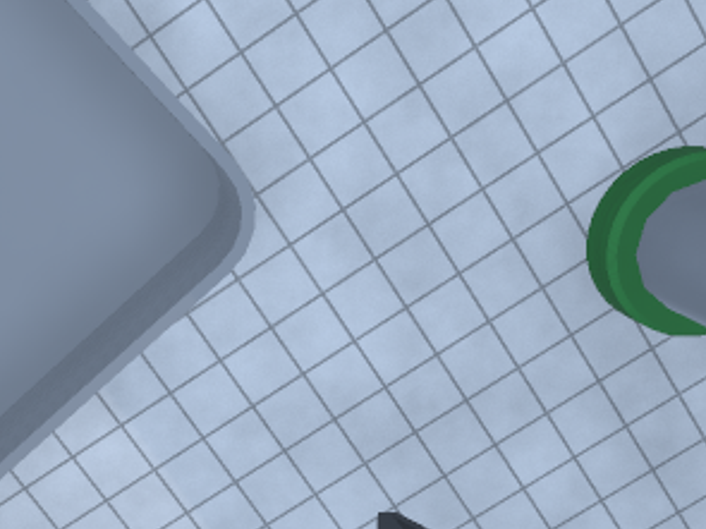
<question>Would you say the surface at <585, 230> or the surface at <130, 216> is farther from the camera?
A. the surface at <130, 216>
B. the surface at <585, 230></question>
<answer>B. the surface at <585, 230></answer>
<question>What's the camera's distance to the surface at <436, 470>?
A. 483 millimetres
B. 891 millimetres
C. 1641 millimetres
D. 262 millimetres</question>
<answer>A. 483 millimetres</answer>
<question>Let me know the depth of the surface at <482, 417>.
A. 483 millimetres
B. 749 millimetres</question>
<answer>A. 483 millimetres</answer>
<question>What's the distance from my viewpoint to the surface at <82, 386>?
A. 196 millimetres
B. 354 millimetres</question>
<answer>B. 354 millimetres</answer>
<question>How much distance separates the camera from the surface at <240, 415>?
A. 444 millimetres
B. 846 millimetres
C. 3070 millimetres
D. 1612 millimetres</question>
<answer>A. 444 millimetres</answer>
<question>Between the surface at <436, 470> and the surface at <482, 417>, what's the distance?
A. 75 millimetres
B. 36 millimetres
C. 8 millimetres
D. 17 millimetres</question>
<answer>B. 36 millimetres</answer>
